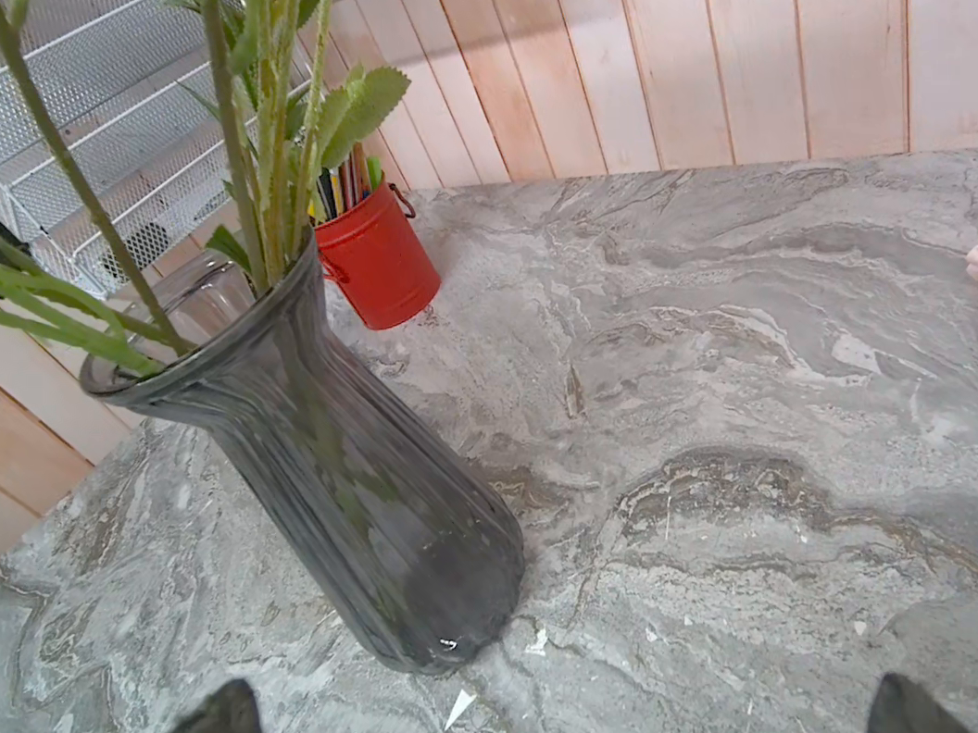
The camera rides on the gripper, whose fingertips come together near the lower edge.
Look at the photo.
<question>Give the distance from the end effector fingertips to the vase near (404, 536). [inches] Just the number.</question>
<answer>8.2</answer>
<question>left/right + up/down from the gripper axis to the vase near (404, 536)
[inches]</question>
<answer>3.1 to the left, 4.3 down</answer>
